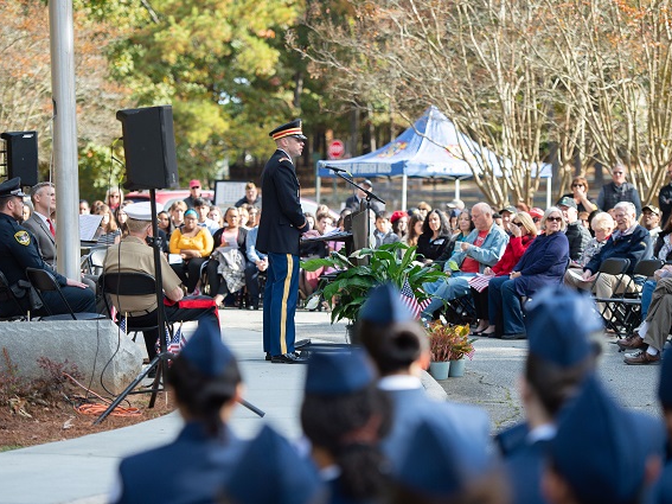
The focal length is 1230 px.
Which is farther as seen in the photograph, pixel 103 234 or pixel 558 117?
pixel 558 117

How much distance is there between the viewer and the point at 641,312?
1456 centimetres

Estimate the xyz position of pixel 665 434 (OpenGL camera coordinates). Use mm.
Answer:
(967, -536, -3605)

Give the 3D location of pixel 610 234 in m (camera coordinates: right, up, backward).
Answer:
(3.52, 0.23, -15.74)

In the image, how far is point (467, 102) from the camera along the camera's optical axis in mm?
24578

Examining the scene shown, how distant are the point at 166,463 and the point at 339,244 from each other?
1749cm

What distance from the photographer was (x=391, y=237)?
66.4ft

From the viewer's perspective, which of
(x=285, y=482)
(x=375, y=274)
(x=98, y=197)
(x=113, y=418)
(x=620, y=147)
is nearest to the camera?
(x=285, y=482)

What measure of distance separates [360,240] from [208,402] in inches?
364

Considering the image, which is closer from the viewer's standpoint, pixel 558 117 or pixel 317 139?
pixel 558 117

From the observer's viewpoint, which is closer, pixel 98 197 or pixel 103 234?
pixel 103 234

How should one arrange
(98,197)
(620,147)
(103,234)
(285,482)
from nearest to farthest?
(285,482)
(103,234)
(620,147)
(98,197)

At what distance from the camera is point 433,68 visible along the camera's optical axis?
79.1ft

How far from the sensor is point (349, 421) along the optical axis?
300 cm

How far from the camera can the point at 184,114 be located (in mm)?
42409

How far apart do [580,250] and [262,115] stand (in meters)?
31.3

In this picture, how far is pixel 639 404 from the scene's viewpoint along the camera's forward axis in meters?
9.97

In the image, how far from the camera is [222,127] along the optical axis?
43.0 meters

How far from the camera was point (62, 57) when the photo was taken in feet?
39.3

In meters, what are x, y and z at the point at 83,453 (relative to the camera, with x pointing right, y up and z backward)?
(-1.64, -1.31, -8.03)

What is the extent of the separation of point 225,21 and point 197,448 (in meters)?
39.0

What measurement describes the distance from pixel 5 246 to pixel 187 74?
33.2m

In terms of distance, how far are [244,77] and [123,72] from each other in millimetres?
6915
